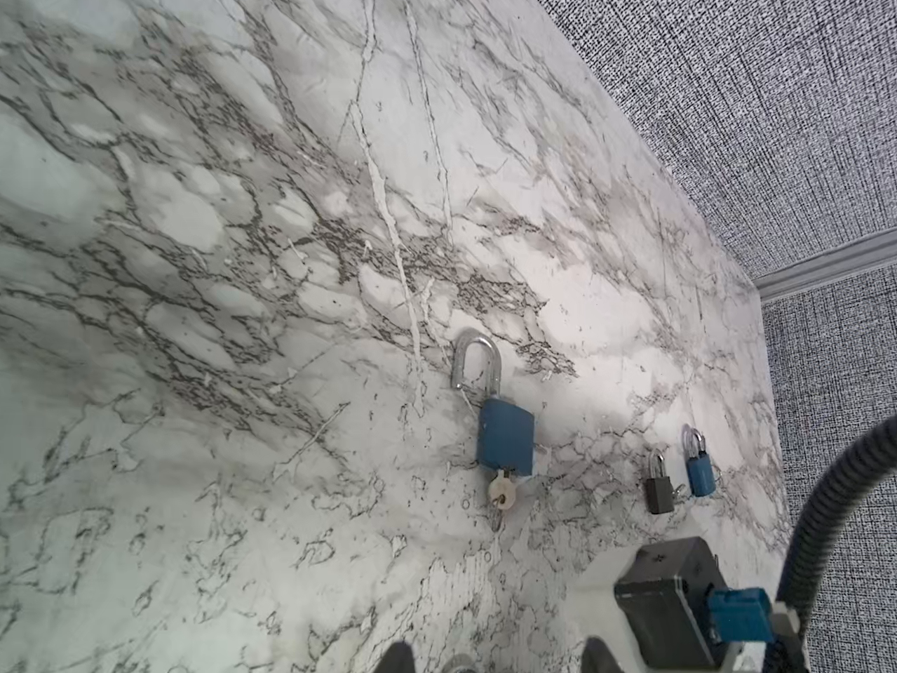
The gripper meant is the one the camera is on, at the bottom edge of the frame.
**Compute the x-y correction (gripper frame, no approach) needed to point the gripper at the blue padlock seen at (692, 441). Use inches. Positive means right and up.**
(8.3, -6.6)

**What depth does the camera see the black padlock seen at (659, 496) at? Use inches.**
15.7

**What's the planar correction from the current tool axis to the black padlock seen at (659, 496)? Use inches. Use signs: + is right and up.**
(5.6, -6.3)

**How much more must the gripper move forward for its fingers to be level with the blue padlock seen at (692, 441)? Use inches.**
13.9

